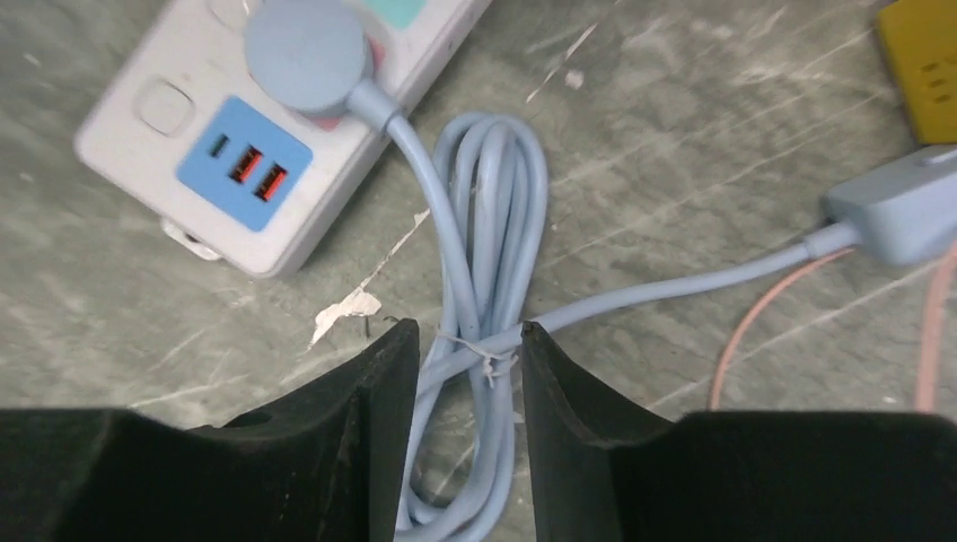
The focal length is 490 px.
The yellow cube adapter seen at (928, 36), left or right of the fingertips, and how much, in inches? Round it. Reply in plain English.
With respect to the gripper tips, the lateral displacement of the yellow cube adapter seen at (928, 36) is 7 in to the right.

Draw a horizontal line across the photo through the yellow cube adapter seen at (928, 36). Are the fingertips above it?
No.

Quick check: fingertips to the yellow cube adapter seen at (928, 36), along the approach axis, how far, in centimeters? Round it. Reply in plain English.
The gripper's remaining advance to be level with the yellow cube adapter seen at (928, 36) is 11 cm.

